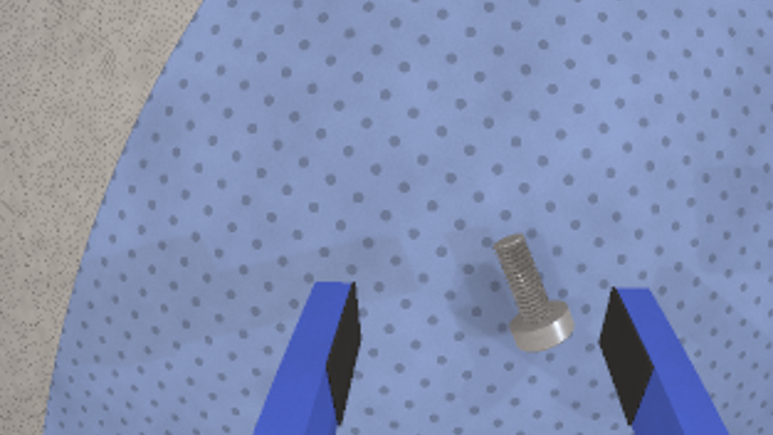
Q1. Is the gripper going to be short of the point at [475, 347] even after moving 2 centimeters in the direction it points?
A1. yes

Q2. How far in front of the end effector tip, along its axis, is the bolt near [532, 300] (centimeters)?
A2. 3.3 centimeters

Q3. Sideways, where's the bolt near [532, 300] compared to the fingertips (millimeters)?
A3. right by 19 millimeters

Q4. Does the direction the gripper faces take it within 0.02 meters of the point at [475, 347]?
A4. no

